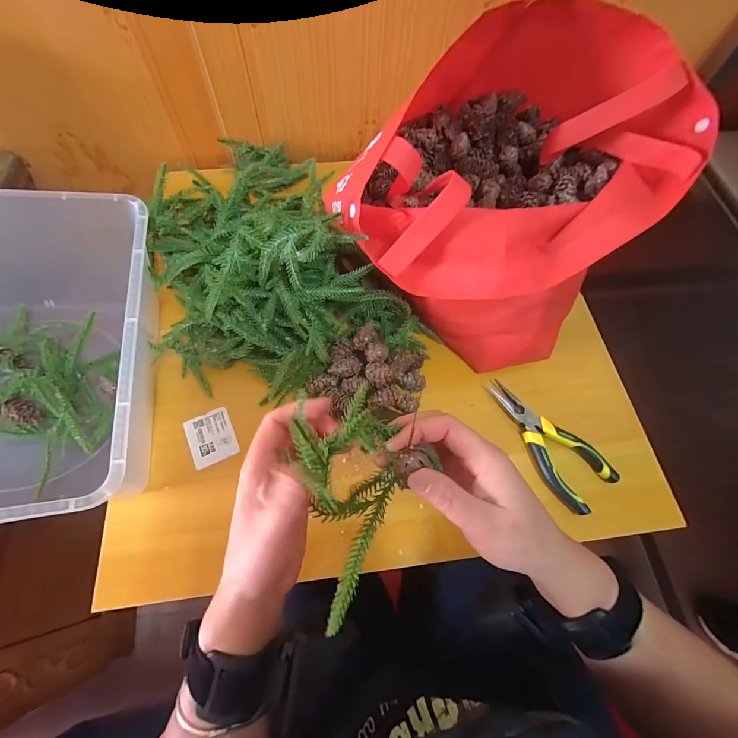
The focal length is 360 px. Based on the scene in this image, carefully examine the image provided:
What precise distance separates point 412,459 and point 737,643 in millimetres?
1140

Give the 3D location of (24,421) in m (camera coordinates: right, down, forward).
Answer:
(-0.343, 0.053, 0.346)

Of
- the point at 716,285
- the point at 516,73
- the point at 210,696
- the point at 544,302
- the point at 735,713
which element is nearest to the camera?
the point at 210,696

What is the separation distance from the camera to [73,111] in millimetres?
501

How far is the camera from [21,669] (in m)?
0.472

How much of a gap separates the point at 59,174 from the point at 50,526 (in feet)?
1.840

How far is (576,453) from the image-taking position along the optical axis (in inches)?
16.06

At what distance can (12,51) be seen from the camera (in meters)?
0.433

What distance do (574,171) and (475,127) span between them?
0.125m

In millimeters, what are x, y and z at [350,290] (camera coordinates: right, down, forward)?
(-20, -81, 373)

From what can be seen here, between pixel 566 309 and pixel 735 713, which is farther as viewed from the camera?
pixel 566 309

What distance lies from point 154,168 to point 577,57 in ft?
1.998

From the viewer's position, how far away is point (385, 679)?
42.1 cm

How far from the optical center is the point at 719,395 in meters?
0.683

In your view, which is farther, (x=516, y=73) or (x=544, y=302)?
(x=516, y=73)

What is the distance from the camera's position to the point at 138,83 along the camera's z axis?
476mm

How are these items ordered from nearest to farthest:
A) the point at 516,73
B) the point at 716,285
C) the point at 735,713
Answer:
the point at 735,713, the point at 516,73, the point at 716,285

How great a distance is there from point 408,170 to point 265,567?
0.325m

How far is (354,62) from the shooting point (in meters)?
0.483

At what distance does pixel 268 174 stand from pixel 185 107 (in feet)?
0.467

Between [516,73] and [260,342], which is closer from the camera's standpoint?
[260,342]

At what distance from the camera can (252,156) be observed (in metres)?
0.563

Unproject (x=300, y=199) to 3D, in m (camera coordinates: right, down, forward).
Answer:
(-0.081, -0.198, 0.421)
